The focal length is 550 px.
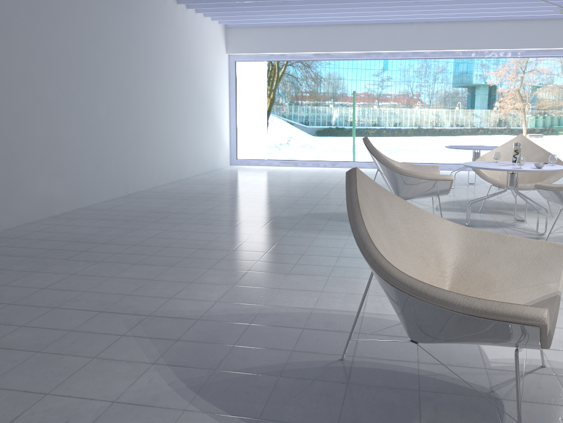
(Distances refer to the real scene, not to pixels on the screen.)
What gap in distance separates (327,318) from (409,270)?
2.34 feet

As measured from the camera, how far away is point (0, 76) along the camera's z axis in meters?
4.49

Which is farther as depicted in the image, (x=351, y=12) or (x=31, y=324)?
(x=351, y=12)

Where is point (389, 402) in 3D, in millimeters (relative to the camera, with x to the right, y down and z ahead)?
(363, 640, 1837)

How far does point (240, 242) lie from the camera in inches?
162

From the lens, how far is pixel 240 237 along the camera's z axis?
429 cm

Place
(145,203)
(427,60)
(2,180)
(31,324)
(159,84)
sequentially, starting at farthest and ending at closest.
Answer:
1. (427,60)
2. (159,84)
3. (145,203)
4. (2,180)
5. (31,324)

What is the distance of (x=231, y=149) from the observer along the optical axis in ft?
33.8

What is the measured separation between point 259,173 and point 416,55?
3335mm

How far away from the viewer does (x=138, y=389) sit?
193cm

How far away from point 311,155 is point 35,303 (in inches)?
362

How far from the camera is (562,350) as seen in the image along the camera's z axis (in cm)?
224

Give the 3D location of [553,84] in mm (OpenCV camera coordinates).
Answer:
(5181, -2416, 10373)

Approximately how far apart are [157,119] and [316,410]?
607 cm

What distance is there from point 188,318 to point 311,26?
309 inches

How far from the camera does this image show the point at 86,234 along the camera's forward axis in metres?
4.40

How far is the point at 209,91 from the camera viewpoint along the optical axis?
9144 mm

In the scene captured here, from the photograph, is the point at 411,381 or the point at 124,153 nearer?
the point at 411,381

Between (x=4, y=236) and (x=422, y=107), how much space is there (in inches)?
339

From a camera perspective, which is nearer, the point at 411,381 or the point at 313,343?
the point at 411,381

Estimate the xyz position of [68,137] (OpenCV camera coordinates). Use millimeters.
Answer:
(-2075, -722, 5407)

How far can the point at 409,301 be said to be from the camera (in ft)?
5.11

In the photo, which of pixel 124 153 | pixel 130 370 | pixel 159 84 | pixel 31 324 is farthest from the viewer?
pixel 159 84
